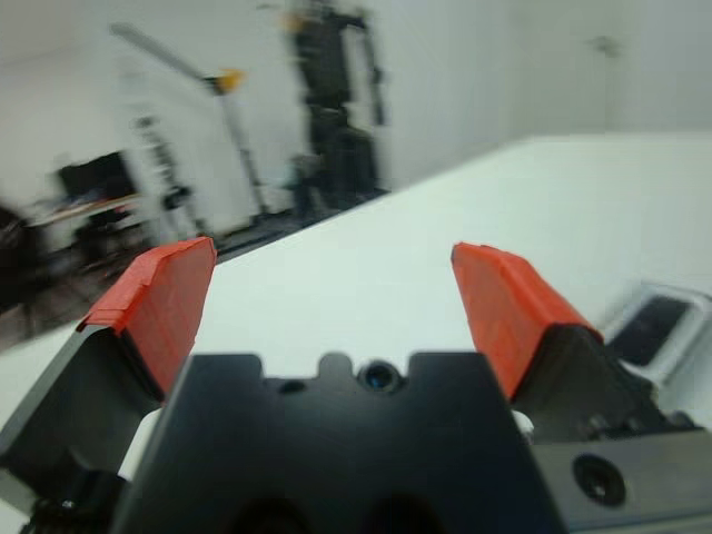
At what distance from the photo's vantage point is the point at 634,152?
618 millimetres

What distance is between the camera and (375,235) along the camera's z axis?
569mm

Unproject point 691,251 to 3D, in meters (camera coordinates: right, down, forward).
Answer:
(0.345, -0.027, 0.314)

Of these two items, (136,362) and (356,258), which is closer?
(136,362)

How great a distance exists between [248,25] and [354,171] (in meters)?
1.418

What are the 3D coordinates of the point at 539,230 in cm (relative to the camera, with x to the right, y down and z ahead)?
(26.4, -6.3, 43.2)

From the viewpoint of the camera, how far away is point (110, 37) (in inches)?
89.63

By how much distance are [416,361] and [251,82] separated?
3.032 metres

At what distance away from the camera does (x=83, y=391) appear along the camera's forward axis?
0.220ft

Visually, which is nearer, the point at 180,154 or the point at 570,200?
the point at 570,200

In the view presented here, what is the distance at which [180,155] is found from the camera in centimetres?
263.9

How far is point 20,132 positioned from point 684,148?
12.413ft

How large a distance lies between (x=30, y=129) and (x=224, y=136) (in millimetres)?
1512

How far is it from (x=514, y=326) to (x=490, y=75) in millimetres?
3309

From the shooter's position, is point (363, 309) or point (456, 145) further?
point (456, 145)

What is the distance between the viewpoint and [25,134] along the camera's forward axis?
2.563m

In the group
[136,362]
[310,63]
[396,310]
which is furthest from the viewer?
[310,63]

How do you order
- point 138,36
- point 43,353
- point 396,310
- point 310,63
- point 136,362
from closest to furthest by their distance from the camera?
point 136,362, point 396,310, point 43,353, point 310,63, point 138,36

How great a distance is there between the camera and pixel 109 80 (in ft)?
7.750

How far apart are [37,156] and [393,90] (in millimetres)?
2887

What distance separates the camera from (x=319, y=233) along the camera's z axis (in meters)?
0.660

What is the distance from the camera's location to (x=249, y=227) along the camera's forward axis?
296.9 cm

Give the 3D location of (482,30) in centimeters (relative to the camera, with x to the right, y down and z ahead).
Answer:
(113.1, -191.2, 254.2)
